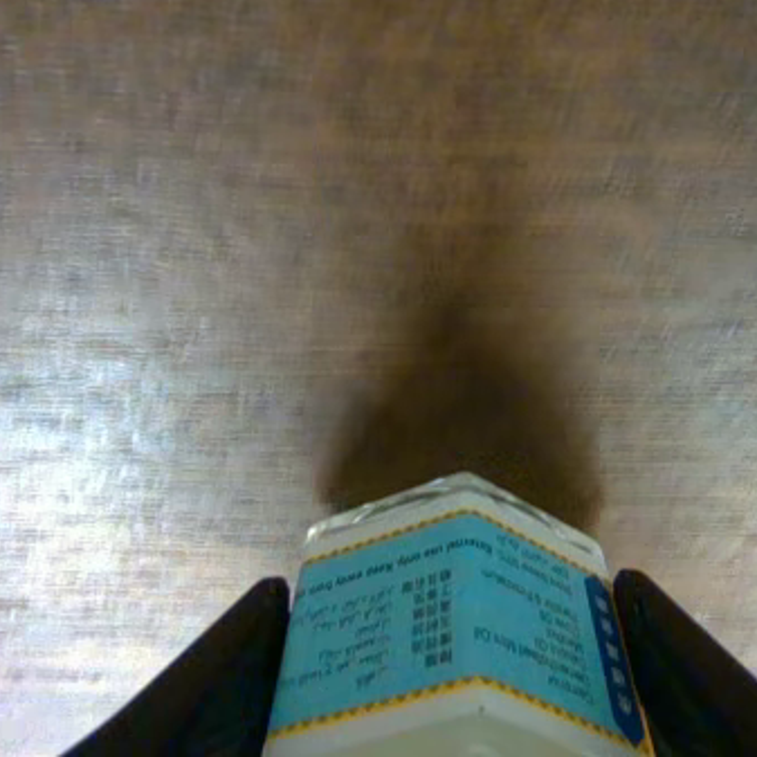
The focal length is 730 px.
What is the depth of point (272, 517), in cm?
10.3
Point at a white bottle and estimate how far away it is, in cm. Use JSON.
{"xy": [452, 659], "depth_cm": 6.8}
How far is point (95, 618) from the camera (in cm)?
11.7
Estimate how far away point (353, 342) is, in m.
0.086
